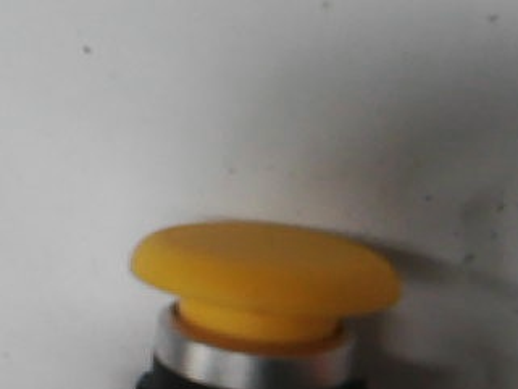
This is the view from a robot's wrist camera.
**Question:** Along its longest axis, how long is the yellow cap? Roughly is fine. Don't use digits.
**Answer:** Thirty-six millimetres.

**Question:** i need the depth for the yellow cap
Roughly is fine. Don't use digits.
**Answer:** Ninety-nine millimetres.

